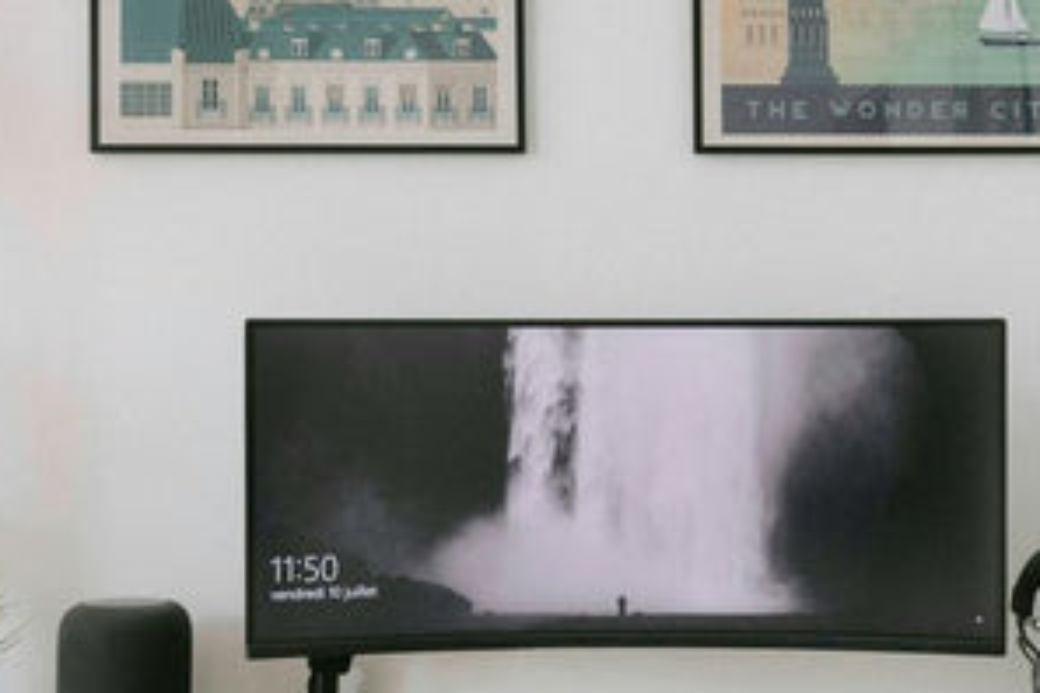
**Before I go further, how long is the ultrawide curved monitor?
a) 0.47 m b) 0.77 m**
b

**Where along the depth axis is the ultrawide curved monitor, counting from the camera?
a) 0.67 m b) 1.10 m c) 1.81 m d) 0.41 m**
c

